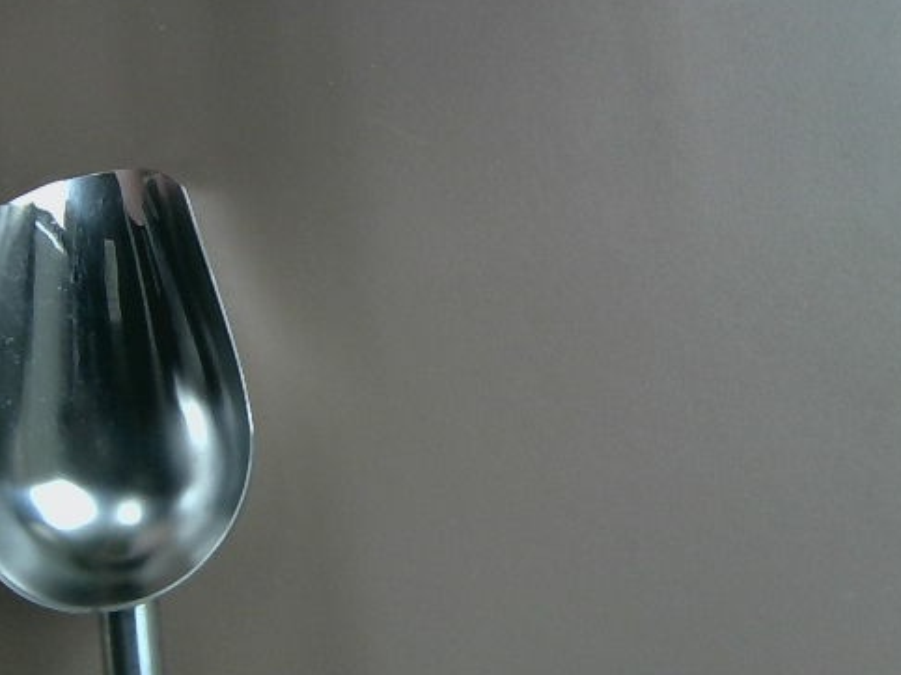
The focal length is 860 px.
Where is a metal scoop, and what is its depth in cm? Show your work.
Position in the image: (99, 398)
Edge pixels: (104, 174), (104, 644)
Apparent span = 644 - 174 = 470 px
Actual span ≈ 16.4 cm
Depth = focal length · actual span / apparent span = 860 · 16.4 / 470 = 30.0 cm
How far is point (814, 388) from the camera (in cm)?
31.6
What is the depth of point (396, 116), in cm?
32.0
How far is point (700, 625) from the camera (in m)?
0.314
